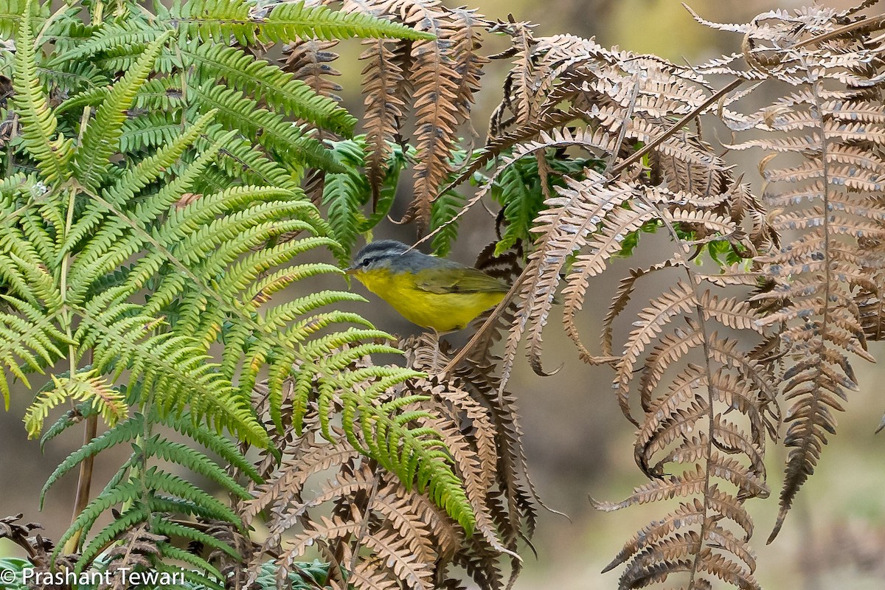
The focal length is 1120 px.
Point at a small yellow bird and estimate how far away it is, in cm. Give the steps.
Location: (426, 286)
Endpoints: (354, 261), (497, 303)
Size in pixels = √((497 - 354)² + (303 - 261)²) = 149 px
True size ≈ 7.0 cm
Distance = focal length · true size / size in pixels = 1120 · 7.0 / 149 = 52.6 cm
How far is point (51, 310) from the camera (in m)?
0.308
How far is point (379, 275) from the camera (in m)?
0.532
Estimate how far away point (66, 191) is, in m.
0.322
